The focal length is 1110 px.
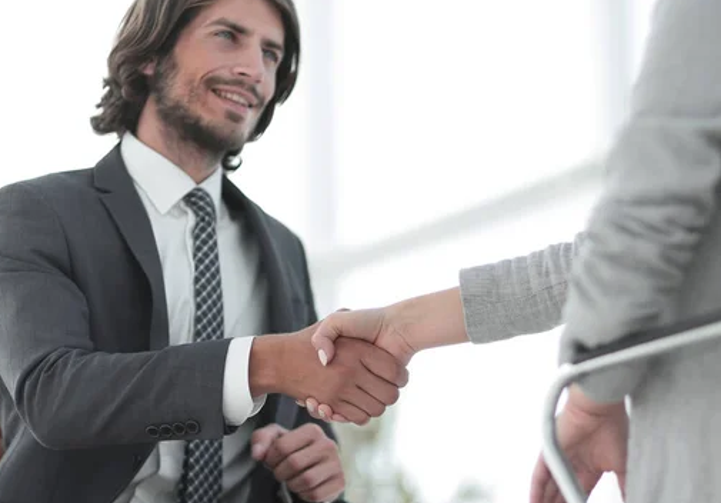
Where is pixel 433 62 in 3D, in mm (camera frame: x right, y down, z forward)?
(358, -931, 5476)

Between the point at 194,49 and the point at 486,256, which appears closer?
the point at 194,49

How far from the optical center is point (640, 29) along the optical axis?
4.22m

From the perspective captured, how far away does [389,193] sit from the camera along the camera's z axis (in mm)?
5693

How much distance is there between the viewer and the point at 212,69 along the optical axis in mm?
2723

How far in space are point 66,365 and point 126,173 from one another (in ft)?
1.96

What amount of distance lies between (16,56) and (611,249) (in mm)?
4708

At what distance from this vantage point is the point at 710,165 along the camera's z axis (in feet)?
3.73

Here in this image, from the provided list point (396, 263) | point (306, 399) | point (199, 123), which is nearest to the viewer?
point (306, 399)

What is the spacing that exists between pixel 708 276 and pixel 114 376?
1.15 m

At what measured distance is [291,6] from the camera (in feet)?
9.68

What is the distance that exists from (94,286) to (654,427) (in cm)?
135

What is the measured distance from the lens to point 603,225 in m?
1.17

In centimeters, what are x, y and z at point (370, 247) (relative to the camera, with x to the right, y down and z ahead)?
(5, -2, 558)

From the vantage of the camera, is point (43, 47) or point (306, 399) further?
point (43, 47)

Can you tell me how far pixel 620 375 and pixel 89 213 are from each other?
1.43m

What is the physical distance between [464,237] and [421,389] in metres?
0.70

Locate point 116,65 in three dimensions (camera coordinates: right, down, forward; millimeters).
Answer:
(-618, -472, 2827)

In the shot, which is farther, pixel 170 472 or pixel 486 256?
pixel 486 256

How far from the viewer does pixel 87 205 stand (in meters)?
2.36

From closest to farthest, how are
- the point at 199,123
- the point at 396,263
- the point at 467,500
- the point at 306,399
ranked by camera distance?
1. the point at 306,399
2. the point at 199,123
3. the point at 467,500
4. the point at 396,263

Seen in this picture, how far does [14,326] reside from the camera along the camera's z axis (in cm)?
213

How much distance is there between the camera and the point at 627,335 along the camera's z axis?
1.17 meters
